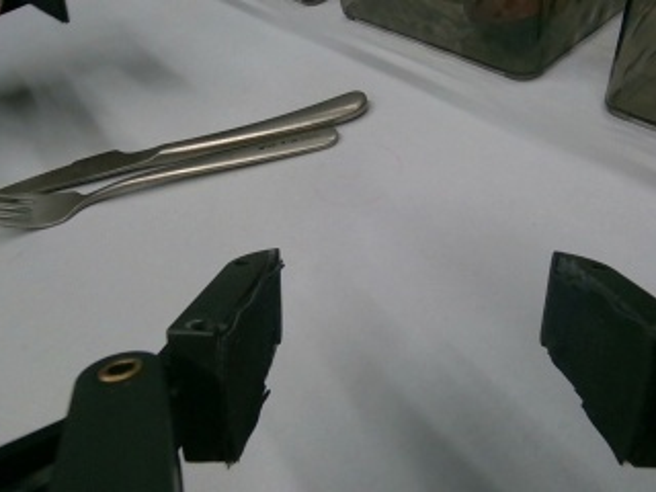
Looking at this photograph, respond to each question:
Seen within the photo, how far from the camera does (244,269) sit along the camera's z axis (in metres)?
0.090

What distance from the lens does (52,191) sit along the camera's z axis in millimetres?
245

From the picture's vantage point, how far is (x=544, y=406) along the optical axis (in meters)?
0.116

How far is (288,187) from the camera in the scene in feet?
0.660

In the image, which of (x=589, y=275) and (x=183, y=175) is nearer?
(x=589, y=275)

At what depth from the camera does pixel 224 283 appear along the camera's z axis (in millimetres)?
84

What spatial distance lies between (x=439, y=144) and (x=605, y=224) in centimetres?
7.6

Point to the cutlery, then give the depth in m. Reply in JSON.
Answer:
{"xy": [191, 154], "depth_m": 0.231}

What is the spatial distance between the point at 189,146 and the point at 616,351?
21.1cm

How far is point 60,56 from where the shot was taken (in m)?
0.373

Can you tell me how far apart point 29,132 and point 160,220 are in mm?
157

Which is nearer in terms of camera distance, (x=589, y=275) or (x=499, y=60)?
(x=589, y=275)

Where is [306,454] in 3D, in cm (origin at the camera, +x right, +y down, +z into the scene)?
(-0.6, 5.9, 12.7)

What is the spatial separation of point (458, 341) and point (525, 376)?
22 millimetres

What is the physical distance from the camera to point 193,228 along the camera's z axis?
0.201 m

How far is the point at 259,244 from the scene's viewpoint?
18.3cm

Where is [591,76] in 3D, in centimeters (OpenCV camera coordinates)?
(12.1, -7.8, 19.4)

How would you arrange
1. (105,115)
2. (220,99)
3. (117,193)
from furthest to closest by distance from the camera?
(105,115) > (220,99) > (117,193)
